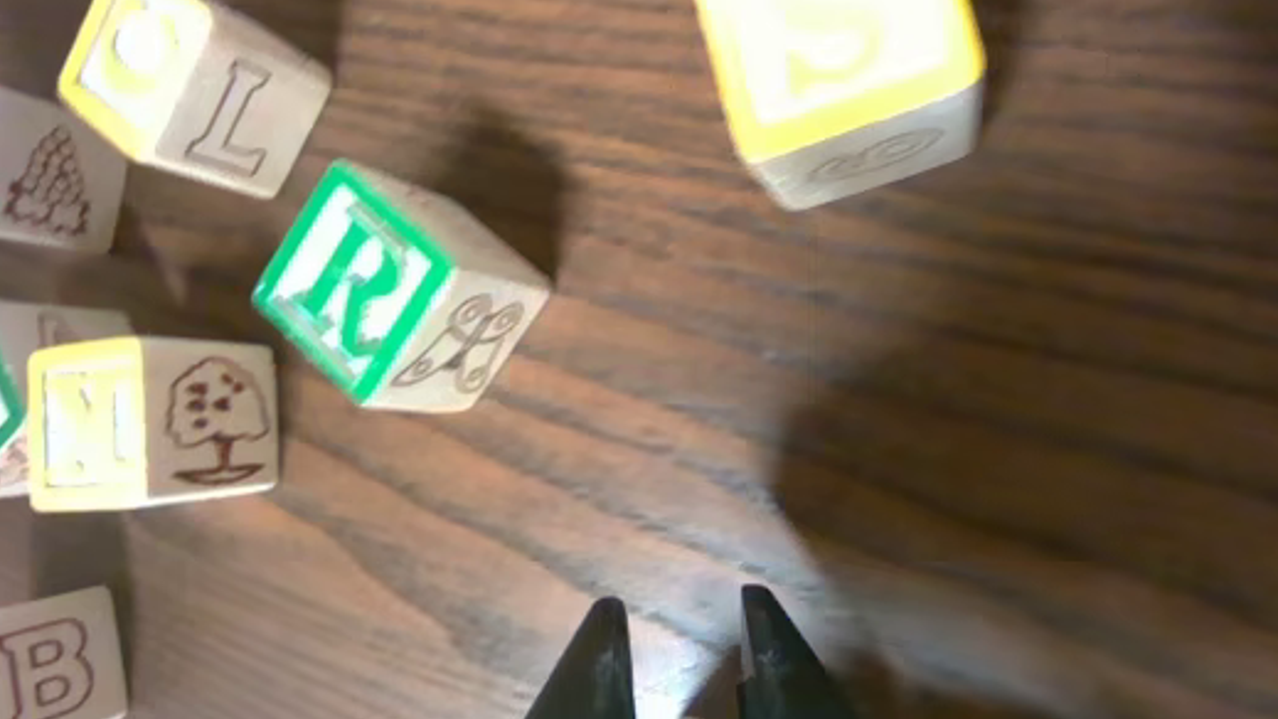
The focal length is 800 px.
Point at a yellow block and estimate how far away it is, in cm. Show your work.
Pixel: (84, 375)
Edge pixels: (84, 344), (89, 509)
Size in the image = √((89 - 84)² + (509 - 344)²) = 165 px
Actual size ≈ 3.0 cm
Distance = focal length × actual size / size in the image = 800 × 3.0 / 165 = 14.5 cm
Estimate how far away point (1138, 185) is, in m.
0.113
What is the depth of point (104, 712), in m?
0.175
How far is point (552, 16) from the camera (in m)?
0.148
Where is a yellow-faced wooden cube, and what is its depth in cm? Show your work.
Pixel: (840, 28)
Edge pixels: (720, 84), (972, 18)
Size in the image = √((972 - 720)² + (84 - 18)²) = 260 px
Actual size ≈ 3.1 cm
Distance = focal length × actual size / size in the image = 800 × 3.1 / 260 = 9.5 cm
